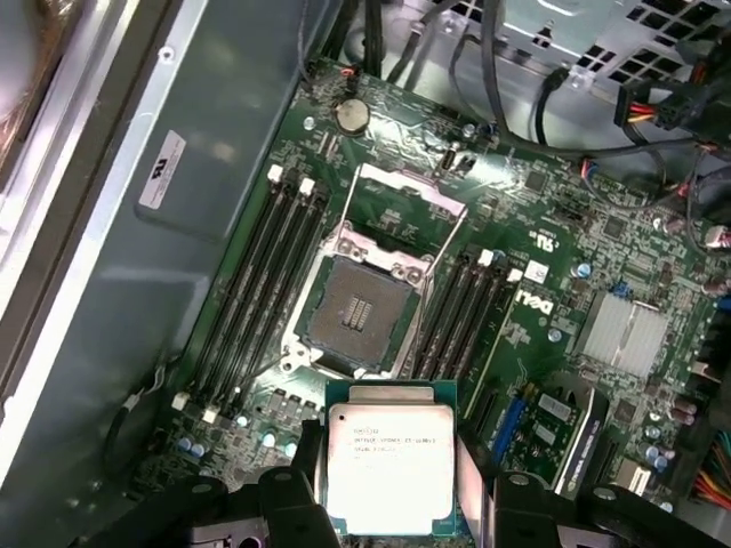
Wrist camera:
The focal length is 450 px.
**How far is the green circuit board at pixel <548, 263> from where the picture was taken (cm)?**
28.5cm.

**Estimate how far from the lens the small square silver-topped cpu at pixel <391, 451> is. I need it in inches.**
5.7in.

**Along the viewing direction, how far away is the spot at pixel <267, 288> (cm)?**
27.8cm.

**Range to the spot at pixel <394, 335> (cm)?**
28.0cm.

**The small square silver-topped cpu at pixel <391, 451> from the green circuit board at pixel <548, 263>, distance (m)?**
0.189m.

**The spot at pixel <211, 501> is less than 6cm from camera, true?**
No.

